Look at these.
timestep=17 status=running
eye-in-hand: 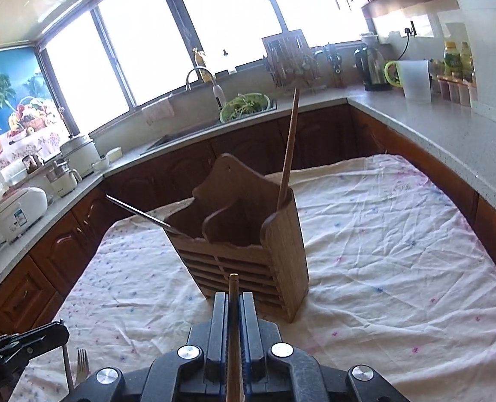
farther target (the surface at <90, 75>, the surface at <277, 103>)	surface at <90, 75>
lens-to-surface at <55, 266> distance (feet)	3
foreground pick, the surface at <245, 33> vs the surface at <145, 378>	surface at <145, 378>
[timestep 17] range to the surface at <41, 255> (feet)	3
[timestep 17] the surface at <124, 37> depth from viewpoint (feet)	6
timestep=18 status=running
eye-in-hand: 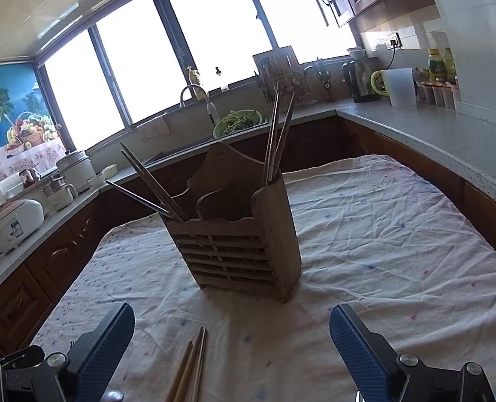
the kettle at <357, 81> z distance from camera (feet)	4
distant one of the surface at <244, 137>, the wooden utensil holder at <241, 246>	surface at <244, 137>
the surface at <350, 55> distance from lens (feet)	5
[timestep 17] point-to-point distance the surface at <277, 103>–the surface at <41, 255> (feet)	5
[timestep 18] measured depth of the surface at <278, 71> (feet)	5
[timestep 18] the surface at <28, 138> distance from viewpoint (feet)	5
